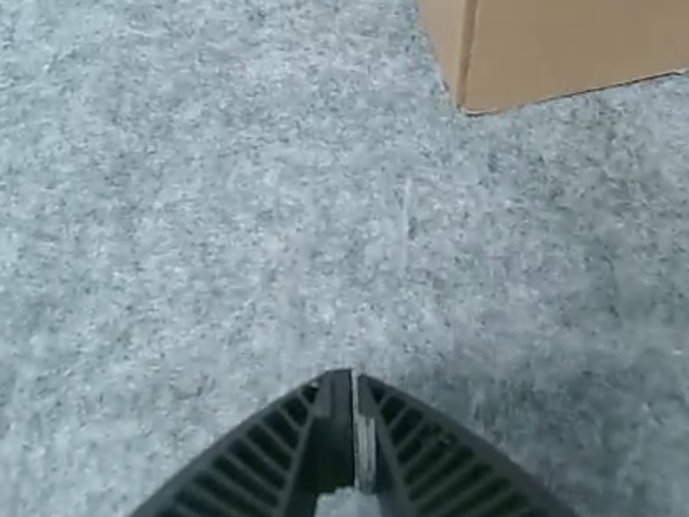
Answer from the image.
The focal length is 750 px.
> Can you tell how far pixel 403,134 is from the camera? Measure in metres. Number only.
0.211
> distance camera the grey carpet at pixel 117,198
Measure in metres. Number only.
0.205
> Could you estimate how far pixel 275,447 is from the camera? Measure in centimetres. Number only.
10.9
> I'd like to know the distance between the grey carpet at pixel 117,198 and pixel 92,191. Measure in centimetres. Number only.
0.7
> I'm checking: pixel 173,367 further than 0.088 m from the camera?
Yes
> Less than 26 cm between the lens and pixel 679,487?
Yes
